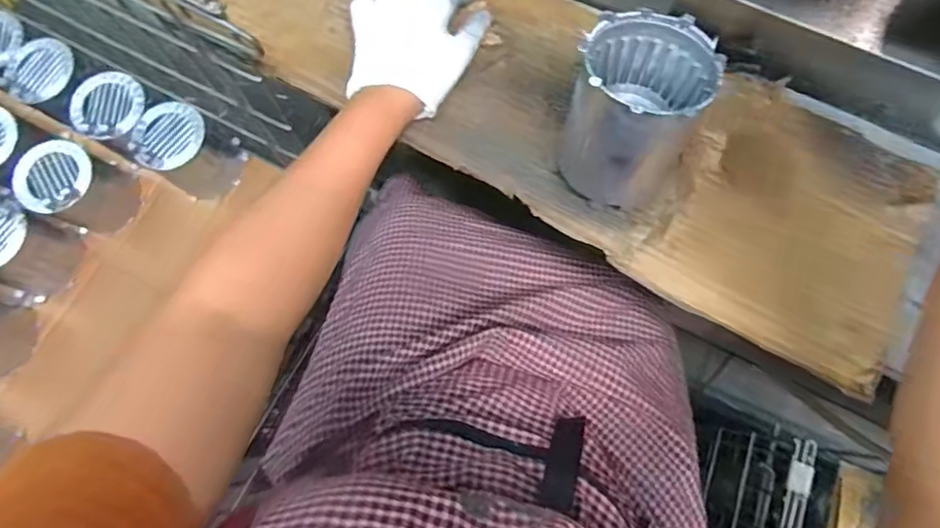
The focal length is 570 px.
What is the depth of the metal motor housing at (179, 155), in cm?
74.3
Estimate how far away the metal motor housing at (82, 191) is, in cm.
72.5
